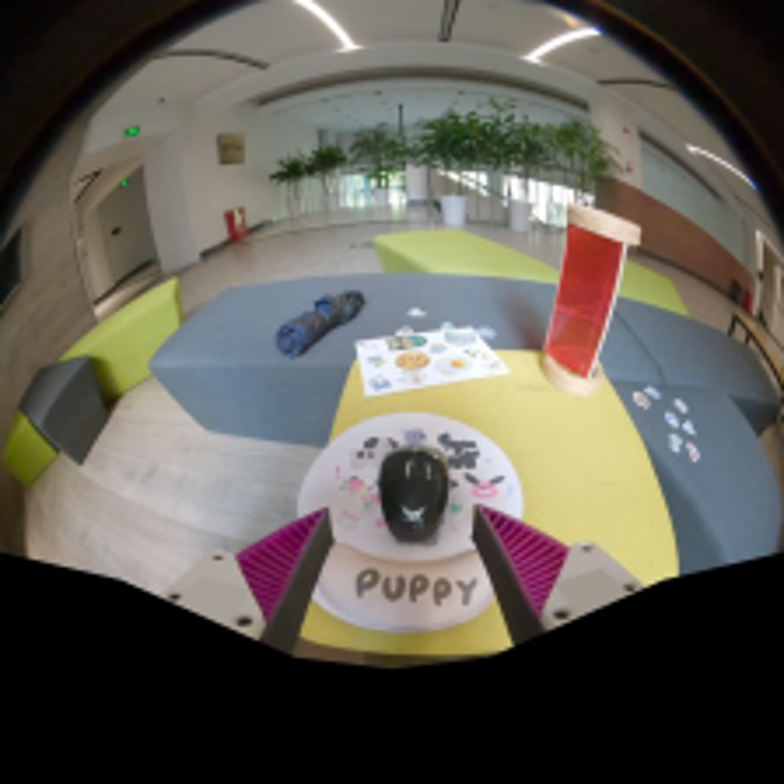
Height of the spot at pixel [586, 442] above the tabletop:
0 mm
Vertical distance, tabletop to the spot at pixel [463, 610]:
20 mm
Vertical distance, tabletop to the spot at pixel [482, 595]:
20 mm
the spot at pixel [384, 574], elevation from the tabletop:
19 mm
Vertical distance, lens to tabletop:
266 mm
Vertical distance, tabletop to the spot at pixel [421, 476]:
47 mm
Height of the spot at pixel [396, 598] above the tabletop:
21 mm
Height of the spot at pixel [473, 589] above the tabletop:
23 mm
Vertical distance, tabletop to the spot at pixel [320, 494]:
0 mm
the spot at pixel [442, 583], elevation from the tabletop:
22 mm
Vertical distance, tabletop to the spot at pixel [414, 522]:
34 mm
